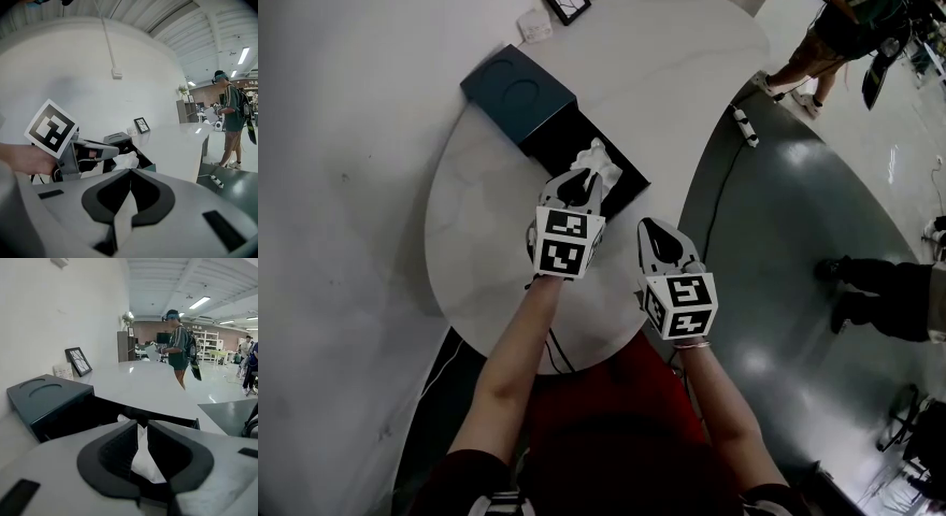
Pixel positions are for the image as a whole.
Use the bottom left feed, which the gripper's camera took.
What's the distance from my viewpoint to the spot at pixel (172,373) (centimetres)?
Roughly 53.3 cm from the viewpoint.
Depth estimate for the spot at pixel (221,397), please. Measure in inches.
About 68.7 in.
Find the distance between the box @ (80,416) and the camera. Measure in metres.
Maybe 0.218 m.
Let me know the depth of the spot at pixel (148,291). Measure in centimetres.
Close to 232.9 cm.
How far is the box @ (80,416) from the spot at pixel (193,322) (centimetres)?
It's about 506.7 cm.
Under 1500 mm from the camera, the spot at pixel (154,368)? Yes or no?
yes
